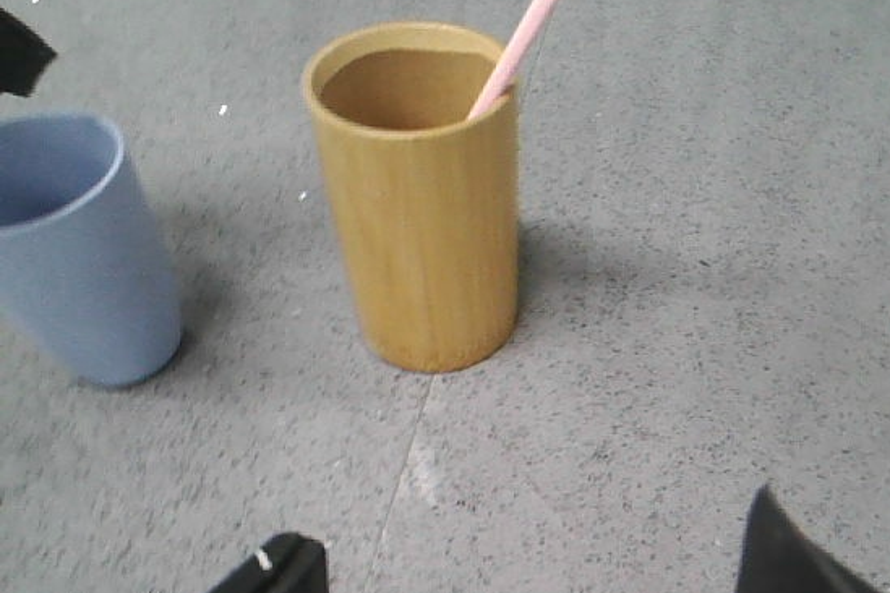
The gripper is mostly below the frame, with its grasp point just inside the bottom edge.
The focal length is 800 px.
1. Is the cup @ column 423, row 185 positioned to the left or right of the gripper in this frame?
Pretty sure it's left.
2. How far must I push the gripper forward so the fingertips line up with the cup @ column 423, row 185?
About 0.200 meters.
